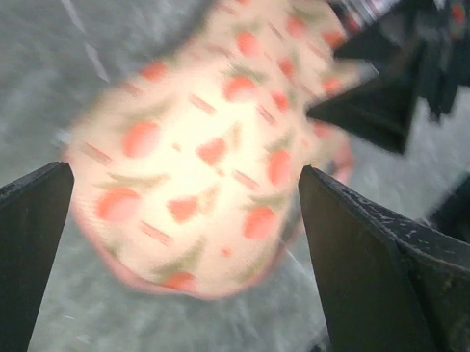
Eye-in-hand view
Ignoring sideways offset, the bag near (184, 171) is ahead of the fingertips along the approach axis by 3.0 inches.
